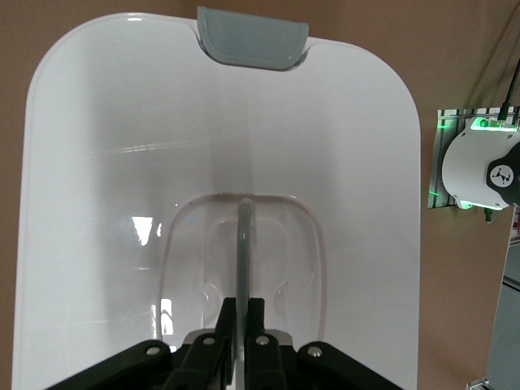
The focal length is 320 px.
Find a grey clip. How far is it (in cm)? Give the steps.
Location: (239, 40)
Edge pixels: (200, 33), (302, 49)
Apparent span = √((302 - 200)² + (49 - 33)²) = 103 px
Physical span ≈ 6.1 cm
Depth = focal length · physical span / apparent span = 320 · 6.1 / 103 = 19.0 cm
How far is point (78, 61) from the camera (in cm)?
16.8
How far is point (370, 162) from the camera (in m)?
0.21
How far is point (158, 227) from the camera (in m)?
0.20
